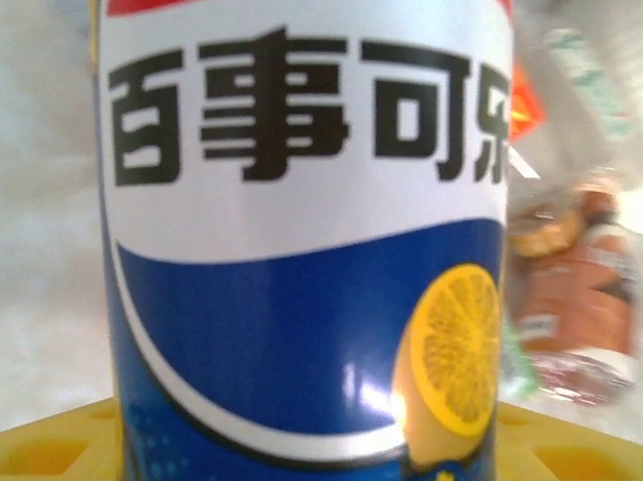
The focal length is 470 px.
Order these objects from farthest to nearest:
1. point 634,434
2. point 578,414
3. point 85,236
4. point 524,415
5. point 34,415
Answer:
point 634,434 → point 578,414 → point 85,236 → point 34,415 → point 524,415

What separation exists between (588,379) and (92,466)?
0.251 metres

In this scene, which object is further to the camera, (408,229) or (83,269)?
(83,269)

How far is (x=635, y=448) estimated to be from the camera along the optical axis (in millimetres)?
70

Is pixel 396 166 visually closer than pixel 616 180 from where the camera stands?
Yes

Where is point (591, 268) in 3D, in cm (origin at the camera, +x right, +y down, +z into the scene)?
(15.0, 1.6, 26.0)

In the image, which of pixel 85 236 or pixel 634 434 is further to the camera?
pixel 634 434

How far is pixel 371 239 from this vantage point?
0.173 feet

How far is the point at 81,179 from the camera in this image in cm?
19.3

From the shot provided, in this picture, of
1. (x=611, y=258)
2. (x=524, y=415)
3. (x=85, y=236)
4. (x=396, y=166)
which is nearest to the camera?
(x=396, y=166)

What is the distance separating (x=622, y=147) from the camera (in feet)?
0.934

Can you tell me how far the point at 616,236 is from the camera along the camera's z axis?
28.2 cm

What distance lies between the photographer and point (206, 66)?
52 mm

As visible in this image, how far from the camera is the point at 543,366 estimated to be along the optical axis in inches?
9.87

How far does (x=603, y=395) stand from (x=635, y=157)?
17.5 cm

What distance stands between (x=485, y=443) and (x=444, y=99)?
0.046 m

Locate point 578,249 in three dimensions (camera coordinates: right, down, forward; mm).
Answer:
(149, 5, 271)

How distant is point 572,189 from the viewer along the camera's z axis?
0.318 metres

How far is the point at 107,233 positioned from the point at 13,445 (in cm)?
3.7

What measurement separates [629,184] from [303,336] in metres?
0.368

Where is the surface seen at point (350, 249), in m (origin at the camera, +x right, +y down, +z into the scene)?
(0.003, 0.001, 0.052)

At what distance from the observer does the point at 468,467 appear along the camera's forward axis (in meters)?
0.061

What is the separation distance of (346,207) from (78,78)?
0.649 ft
